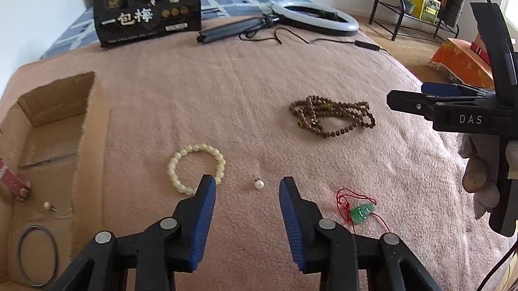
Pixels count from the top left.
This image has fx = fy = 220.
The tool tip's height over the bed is 71mm.
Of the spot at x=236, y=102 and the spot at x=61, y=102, the spot at x=61, y=102 is higher.
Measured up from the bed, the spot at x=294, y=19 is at 21mm.
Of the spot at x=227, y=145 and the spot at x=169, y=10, the spot at x=227, y=145 is lower.
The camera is 190mm above the bed.
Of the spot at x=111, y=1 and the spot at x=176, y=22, the spot at x=111, y=1 is higher.
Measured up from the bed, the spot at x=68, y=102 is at 28mm.
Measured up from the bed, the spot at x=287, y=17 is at 20mm.
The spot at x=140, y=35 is 18mm above the bed.
